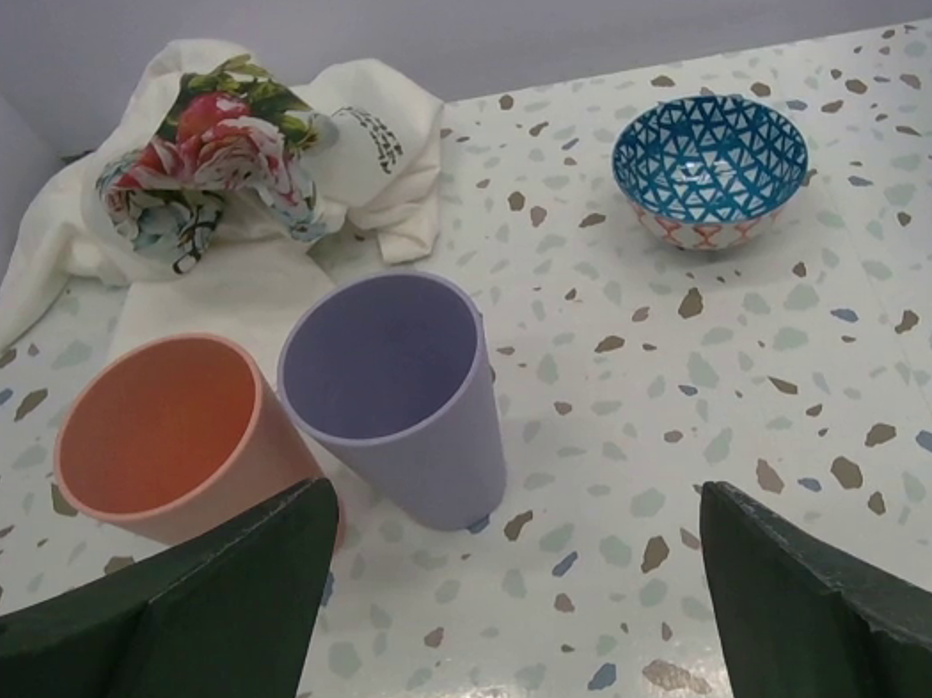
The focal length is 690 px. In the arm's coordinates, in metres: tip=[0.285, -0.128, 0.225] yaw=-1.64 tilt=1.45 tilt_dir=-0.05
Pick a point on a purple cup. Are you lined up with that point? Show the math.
Purple cup: pixel (384, 366)
Where the gripper would land if lowered straight down: (596, 693)
Offset right in the picture: about -0.092 m
Offset up in the picture: about 0.137 m
Picture right, in the arm's axes = (cos(yaw), sin(yaw)) = (cos(-1.64), sin(-1.64)) = (-0.069, -0.998)
Picture up, in the arm's axes = (-sin(yaw), cos(yaw)) = (0.998, -0.069)
Move = offset right * picture right + offset up * picture up = -0.092 * (-0.069, -0.998) + 0.137 * (0.998, -0.069) = (0.143, 0.082) m
Goal = tip + move = (0.285, -0.128) + (0.143, 0.082) = (0.428, -0.046) m
Length of the move = sqrt(0.143^2 + 0.082^2) = 0.165 m
Lined up (within 0.02 m)? 0.165 >= 0.02, so no
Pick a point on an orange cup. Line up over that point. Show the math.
Orange cup: pixel (178, 441)
Where the gripper would land if lowered straight down: (596, 693)
Offset right in the picture: about -0.191 m
Offset up in the picture: about 0.104 m
Picture right, in the arm's axes = (cos(yaw), sin(yaw)) = (cos(-1.64), sin(-1.64)) = (-0.069, -0.998)
Picture up, in the arm's axes = (-sin(yaw), cos(yaw)) = (0.998, -0.069)
Move = offset right * picture right + offset up * picture up = -0.191 * (-0.069, -0.998) + 0.104 * (0.998, -0.069) = (0.117, 0.183) m
Goal = tip + move = (0.285, -0.128) + (0.117, 0.183) = (0.402, 0.055) m
Length of the move = sqrt(0.117^2 + 0.183^2) = 0.217 m
Lined up before moving (within 0.02 m)? 0.217 >= 0.02, so no
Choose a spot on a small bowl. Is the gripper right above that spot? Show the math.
Small bowl: pixel (710, 167)
Where the gripper would land if lowered straight down: (596, 693)
Offset right in the picture: about 0.095 m
Offset up in the picture: about 0.325 m
Picture right, in the arm's axes = (cos(yaw), sin(yaw)) = (cos(-1.64), sin(-1.64)) = (-0.069, -0.998)
Picture up, in the arm's axes = (-sin(yaw), cos(yaw)) = (0.998, -0.069)
Move = offset right * picture right + offset up * picture up = 0.095 * (-0.069, -0.998) + 0.325 * (0.998, -0.069) = (0.318, -0.117) m
Goal = tip + move = (0.285, -0.128) + (0.318, -0.117) = (0.603, -0.245) m
Length of the move = sqrt(0.318^2 + (-0.117)^2) = 0.339 m
Lined up (within 0.02 m)? 0.339 >= 0.02, so no
